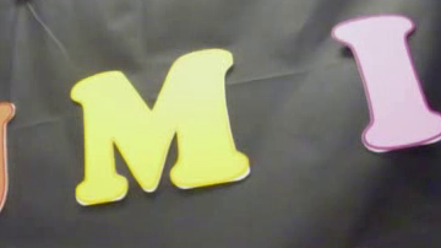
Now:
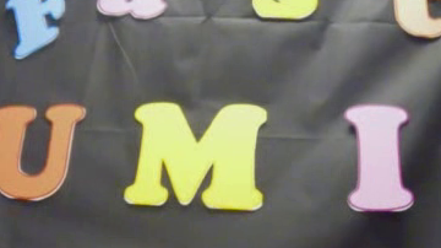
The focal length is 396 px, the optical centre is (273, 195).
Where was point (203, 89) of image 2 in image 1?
[148, 45]
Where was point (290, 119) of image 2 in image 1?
[264, 56]
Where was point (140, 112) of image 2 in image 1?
[76, 91]
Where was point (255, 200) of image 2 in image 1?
[239, 166]
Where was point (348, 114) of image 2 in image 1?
[337, 34]
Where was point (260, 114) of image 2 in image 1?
[224, 58]
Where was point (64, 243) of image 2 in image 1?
out of view
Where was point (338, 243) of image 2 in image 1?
[363, 201]
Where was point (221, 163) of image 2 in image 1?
[186, 129]
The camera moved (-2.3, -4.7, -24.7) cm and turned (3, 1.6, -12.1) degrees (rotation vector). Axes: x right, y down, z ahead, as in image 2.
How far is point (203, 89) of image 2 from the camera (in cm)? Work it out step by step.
Match in image 1: (148, 45)
Lens distortion: too large to triangulate
Estimated depth ≈ 98.7 cm
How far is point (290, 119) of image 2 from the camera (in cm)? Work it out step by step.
Match in image 1: (264, 56)
Lens distortion: too large to triangulate
Estimated depth ≈ 98.2 cm
